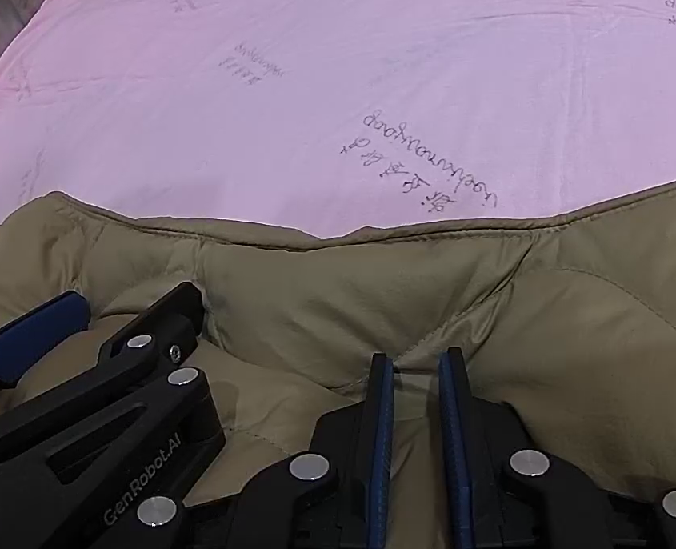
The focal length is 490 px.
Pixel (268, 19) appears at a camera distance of 41cm.
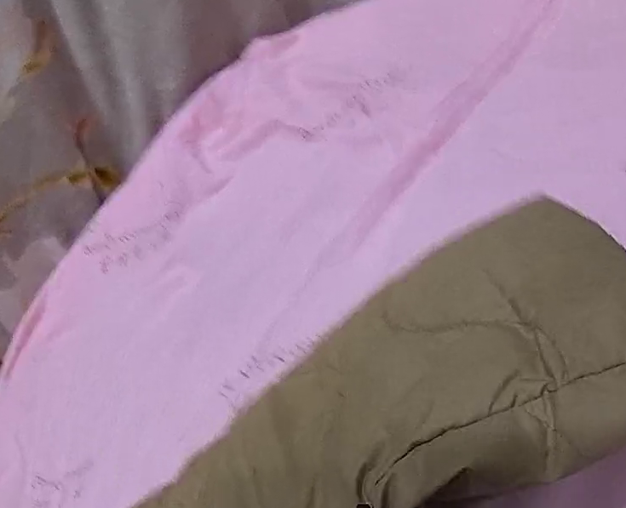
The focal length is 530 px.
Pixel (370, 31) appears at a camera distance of 41cm.
